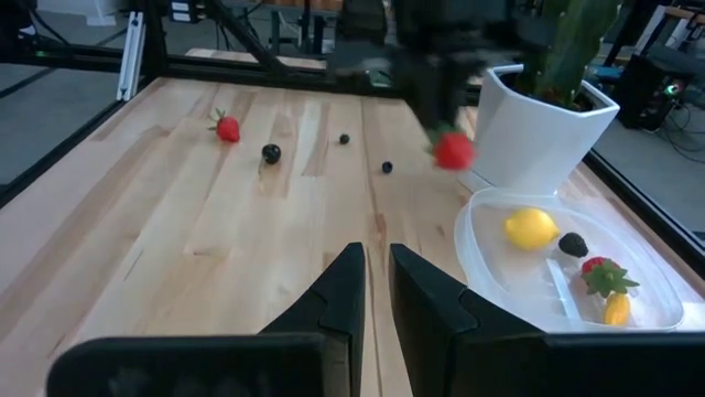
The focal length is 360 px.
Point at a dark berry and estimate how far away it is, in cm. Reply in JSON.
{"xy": [270, 150], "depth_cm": 46.0}
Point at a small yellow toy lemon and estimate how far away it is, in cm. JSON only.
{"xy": [532, 231], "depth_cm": 36.4}
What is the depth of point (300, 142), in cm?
51.6
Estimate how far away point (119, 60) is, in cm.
64.2
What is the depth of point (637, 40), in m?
3.44
